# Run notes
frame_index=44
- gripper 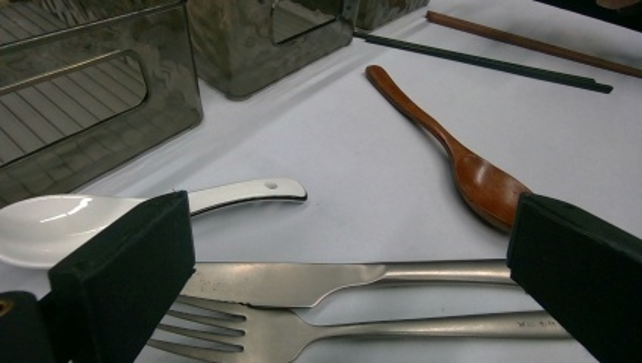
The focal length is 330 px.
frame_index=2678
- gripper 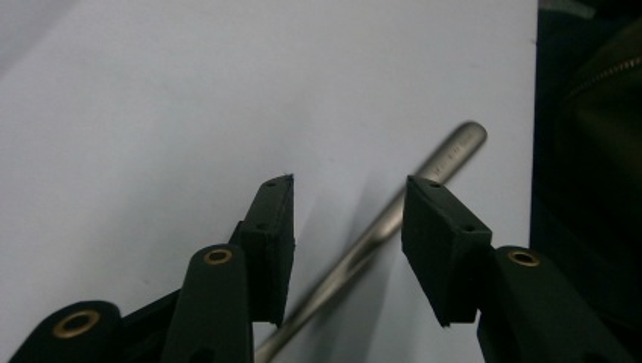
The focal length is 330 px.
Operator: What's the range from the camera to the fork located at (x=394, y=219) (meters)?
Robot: 0.124 m
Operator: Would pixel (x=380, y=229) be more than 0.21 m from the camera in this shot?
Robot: No
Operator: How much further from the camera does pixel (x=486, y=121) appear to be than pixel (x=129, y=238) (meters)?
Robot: 0.036 m
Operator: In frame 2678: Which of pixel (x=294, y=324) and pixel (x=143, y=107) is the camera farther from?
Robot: Pixel (x=143, y=107)
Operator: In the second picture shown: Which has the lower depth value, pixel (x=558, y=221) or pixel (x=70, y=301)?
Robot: Pixel (x=70, y=301)
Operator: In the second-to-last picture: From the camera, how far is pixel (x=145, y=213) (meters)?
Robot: 0.074 m
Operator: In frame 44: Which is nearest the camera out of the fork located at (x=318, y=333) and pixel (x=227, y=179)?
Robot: The fork located at (x=318, y=333)
